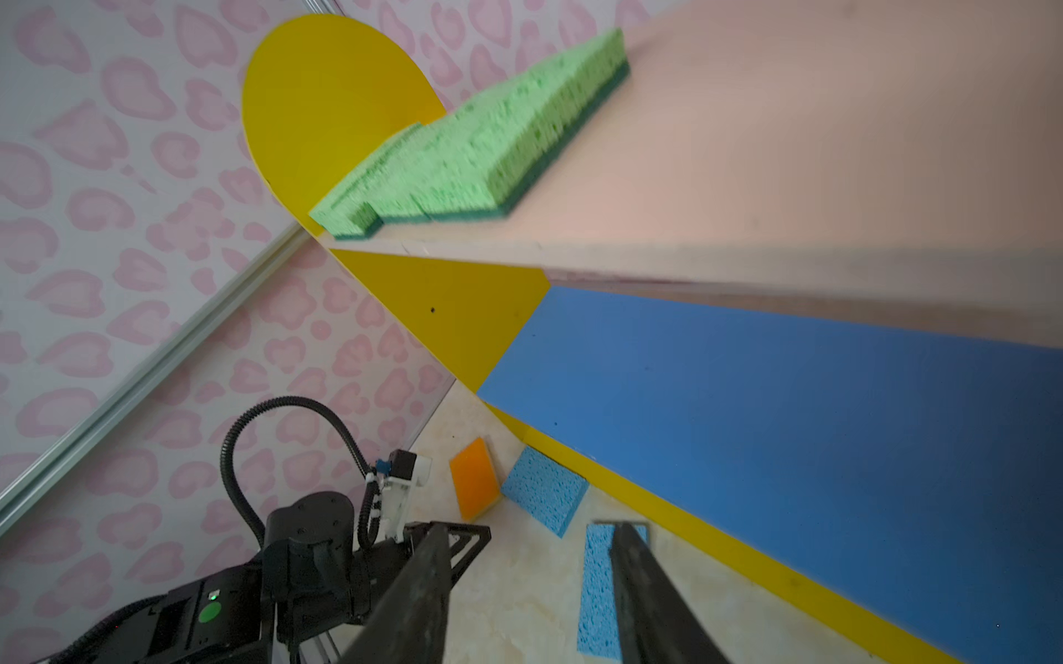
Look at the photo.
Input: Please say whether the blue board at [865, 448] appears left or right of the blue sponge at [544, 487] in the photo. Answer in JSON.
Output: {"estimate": "right"}
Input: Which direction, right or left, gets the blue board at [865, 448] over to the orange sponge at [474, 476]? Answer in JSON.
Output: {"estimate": "left"}
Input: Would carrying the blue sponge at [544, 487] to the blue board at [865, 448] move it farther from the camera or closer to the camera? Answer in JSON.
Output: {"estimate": "closer"}
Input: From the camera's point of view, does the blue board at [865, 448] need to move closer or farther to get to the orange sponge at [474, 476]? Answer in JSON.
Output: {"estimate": "farther"}
